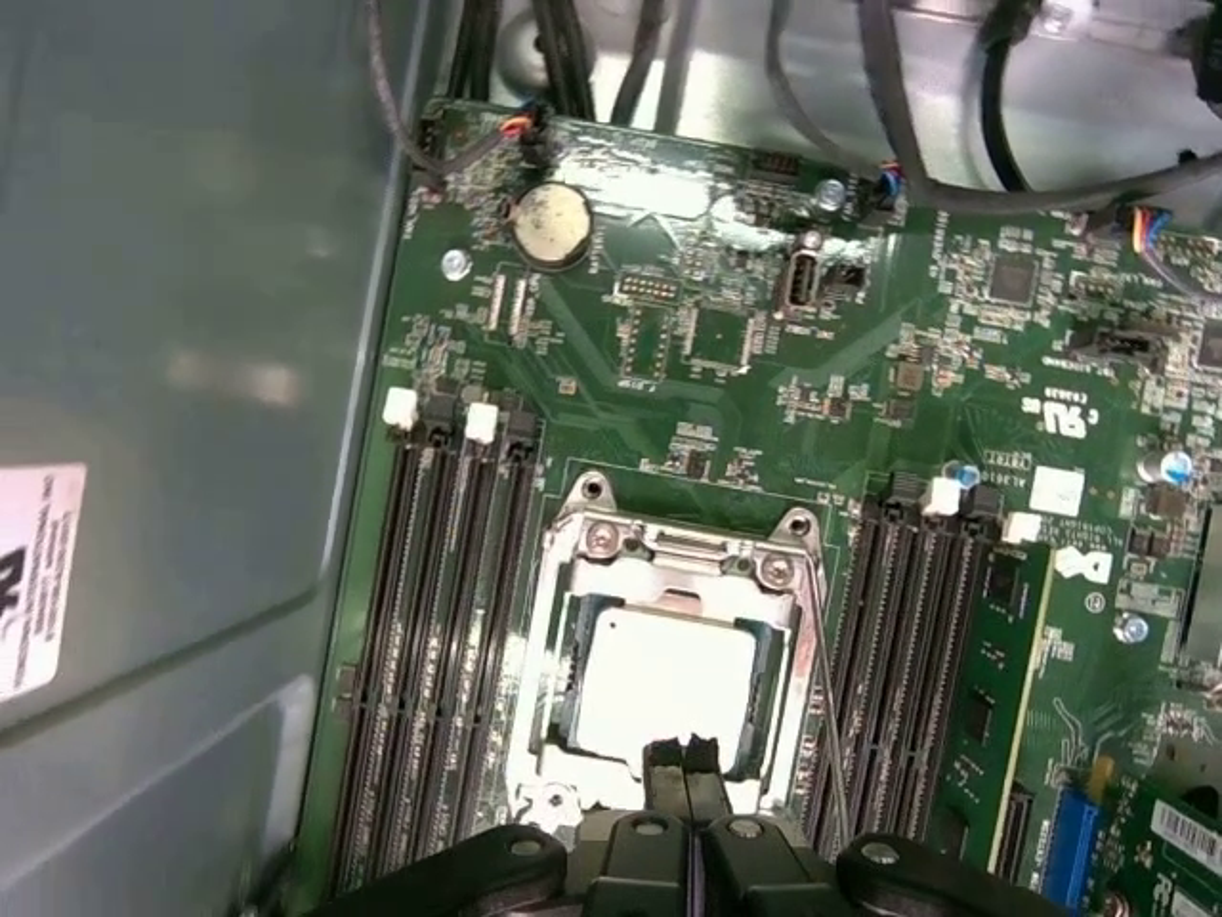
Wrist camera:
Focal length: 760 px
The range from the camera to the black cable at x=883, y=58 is 14.6 cm.
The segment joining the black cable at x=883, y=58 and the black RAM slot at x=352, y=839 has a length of 22.6 cm.
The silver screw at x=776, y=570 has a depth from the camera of 19.6 cm.
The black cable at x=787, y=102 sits 21.3 cm from the camera.
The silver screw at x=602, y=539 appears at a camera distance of 19.6 cm.
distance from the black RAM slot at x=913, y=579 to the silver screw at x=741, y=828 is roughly 10.5 cm
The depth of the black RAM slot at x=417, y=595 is 20.1 cm.
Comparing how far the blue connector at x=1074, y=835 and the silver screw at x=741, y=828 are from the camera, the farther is the blue connector.
